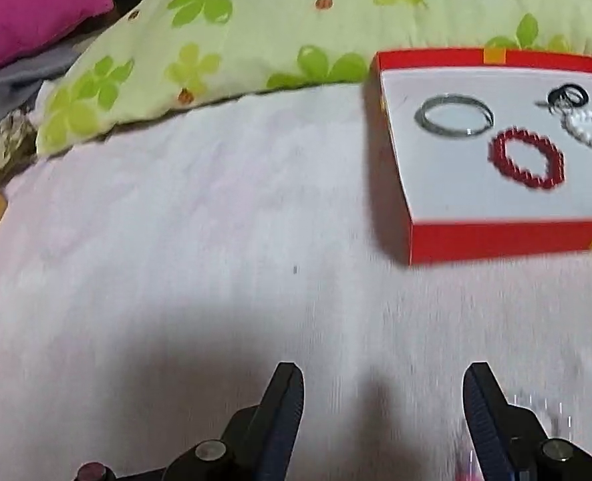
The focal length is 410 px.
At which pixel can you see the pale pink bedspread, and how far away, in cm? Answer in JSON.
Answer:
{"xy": [180, 278], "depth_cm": 25.2}

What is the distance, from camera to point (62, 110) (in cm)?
42.2

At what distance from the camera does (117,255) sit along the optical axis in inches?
11.03

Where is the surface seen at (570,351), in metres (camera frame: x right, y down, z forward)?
(0.134, 0.055, 0.165)

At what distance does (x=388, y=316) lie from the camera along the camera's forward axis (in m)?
0.21

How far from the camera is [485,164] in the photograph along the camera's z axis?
268 mm

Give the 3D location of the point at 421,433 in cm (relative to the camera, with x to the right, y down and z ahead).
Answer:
(5.2, 8.5, 15.9)

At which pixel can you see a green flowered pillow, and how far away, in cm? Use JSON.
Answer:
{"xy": [314, 31], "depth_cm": 38.1}

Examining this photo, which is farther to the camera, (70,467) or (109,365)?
(109,365)

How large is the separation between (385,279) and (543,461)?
16.3cm

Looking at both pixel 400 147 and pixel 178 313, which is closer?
pixel 178 313

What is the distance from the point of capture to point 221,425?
181 mm

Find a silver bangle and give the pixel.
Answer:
[454,115]

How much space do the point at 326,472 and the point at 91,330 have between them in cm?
17.0

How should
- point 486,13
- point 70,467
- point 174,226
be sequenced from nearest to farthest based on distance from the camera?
point 70,467 < point 174,226 < point 486,13

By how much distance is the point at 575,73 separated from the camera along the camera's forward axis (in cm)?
35.4

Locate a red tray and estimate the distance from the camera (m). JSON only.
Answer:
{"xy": [574, 238], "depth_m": 0.193}

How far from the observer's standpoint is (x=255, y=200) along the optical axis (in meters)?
0.29

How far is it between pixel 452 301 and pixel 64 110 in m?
0.47

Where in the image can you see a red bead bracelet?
(529, 155)

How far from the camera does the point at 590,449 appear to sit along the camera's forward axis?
13.0 cm

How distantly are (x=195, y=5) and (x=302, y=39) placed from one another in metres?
0.14
